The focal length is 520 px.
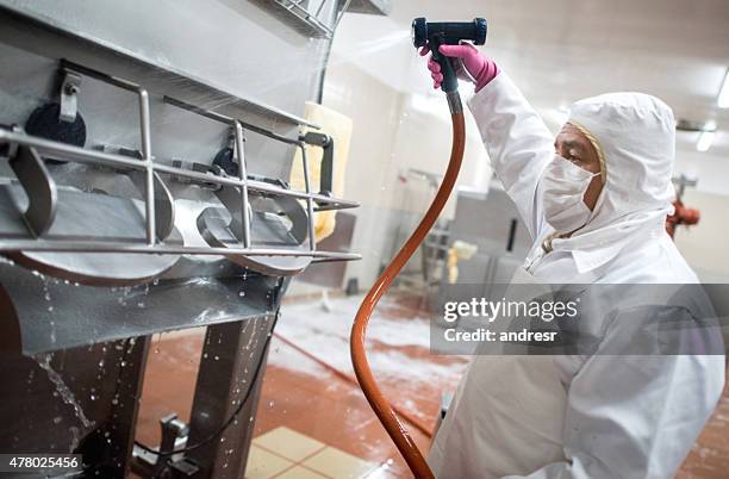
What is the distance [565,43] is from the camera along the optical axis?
69.8 inches

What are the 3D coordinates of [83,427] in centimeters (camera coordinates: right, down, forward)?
(-69, 46, 129)

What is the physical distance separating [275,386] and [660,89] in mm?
1850

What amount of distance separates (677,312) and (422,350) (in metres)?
2.72

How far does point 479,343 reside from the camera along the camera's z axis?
98 cm

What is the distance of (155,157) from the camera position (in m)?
0.80

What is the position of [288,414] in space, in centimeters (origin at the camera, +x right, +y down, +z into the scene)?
(-30, 69, 205)

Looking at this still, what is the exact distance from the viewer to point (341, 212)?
6.16 feet

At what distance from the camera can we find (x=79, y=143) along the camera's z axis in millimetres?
690

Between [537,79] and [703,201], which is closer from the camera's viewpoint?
[703,201]

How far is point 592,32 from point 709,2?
482 mm

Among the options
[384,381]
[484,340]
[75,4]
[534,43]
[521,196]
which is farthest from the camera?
[384,381]

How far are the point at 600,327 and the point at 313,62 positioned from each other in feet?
2.49

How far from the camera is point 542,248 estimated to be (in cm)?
100

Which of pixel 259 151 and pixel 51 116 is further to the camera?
pixel 259 151

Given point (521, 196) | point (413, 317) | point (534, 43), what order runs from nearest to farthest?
point (521, 196) < point (534, 43) < point (413, 317)

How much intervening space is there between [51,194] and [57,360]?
31.2 inches

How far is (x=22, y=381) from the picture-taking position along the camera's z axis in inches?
42.9

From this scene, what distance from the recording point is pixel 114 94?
28.5 inches

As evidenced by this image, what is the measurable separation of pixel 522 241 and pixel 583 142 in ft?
9.83

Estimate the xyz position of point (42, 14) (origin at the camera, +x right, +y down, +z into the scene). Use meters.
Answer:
(-0.37, -0.26, 0.60)

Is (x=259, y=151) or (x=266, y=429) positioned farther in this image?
(x=266, y=429)

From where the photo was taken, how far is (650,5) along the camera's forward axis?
1422mm
